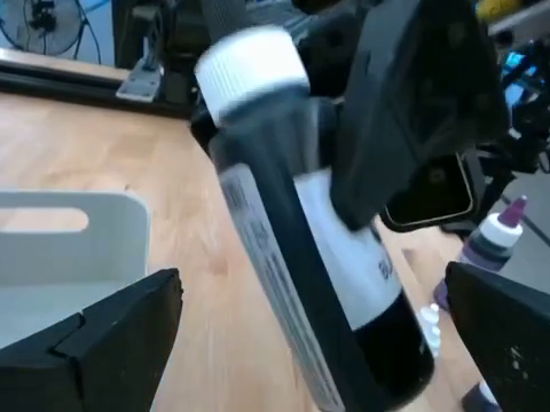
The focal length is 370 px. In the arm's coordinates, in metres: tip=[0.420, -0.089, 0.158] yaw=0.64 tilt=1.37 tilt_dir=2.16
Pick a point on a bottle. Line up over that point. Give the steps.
Bottle: at (336, 296)
Spot straight below the gripper: (310, 275)
Error right in the picture ≈ 0.003 m
Error up in the picture ≈ -0.017 m
Picture right, in the arm's axes = (cos(yaw), sin(yaw)) = (cos(0.64), sin(0.64)) = (0.802, 0.597)
Picture up, in the arm's axes = (-sin(yaw), cos(yaw)) = (-0.597, 0.802)
Move = error right * picture right + error up * picture up = 0.003 * (0.802, 0.597) + (-0.017) * (-0.597, 0.802) = (0.013, -0.012) m
Target = tip + move = (0.420, -0.089) + (0.013, -0.012) = (0.433, -0.101) m
Length of the move = sqrt(0.013^2 + (-0.012)^2) = 0.018 m
Lined up to begin with (within 0.02 m)? 0.018 < 0.02, so yes
